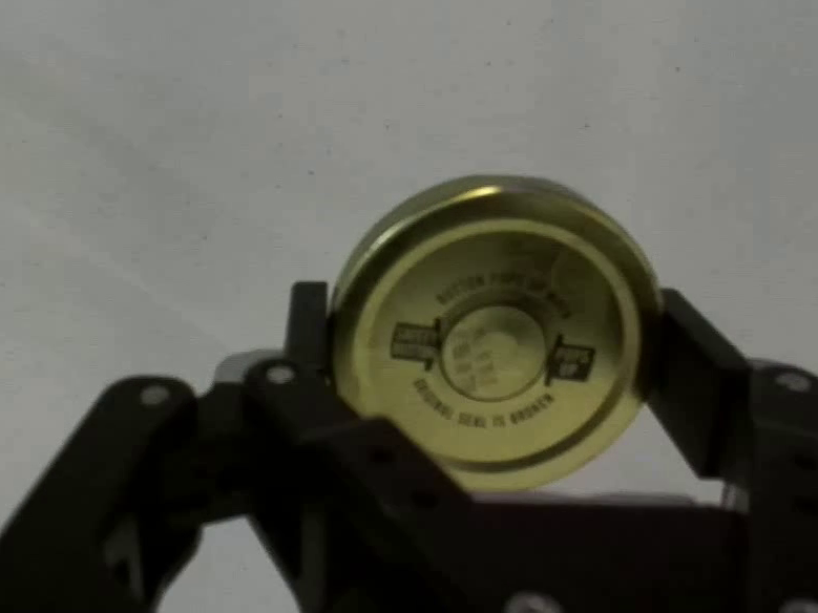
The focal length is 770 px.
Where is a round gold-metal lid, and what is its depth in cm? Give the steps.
Pixel: (497, 304)
Edge pixels: (369, 233), (632, 418)
Span in pixels = √((632 - 369)² + (418 - 233)²) = 322 px
True span ≈ 6.3 cm
Distance = focal length × true span / span in pixels = 770 × 6.3 / 322 = 15.1 cm
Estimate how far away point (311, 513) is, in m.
0.099
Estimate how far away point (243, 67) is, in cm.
25.5
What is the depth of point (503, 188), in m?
0.137
